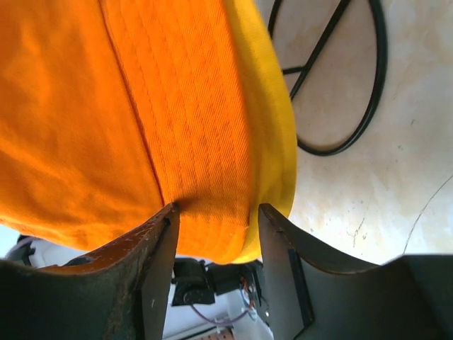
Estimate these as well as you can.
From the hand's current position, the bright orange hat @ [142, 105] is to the left.
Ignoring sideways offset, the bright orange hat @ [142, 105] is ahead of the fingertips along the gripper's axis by 26 mm.
